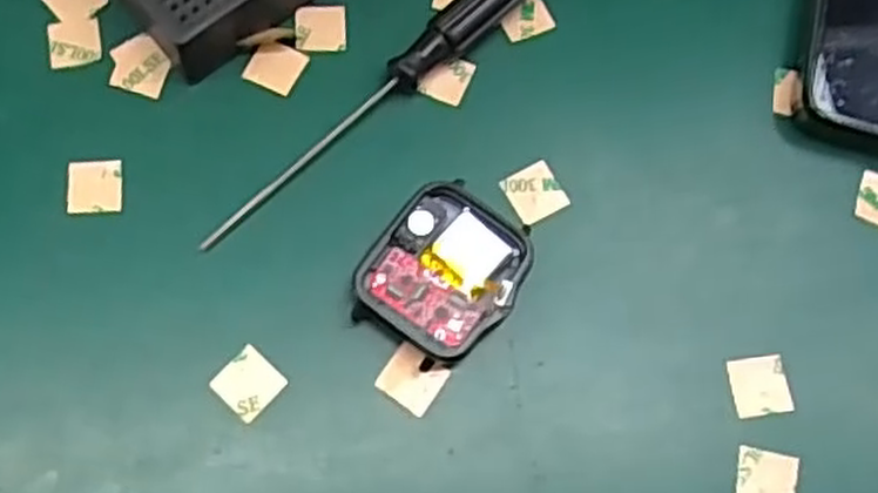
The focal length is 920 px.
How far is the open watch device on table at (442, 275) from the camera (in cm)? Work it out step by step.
Edges: (462, 183), (355, 322)
Actual size ≈ 4.8 cm
Size in pixels = √((462 - 355)² + (322 - 183)²) = 175 px
Distance = focal length × actual size / size in pixels = 920 × 4.8 / 175 = 25.2 cm
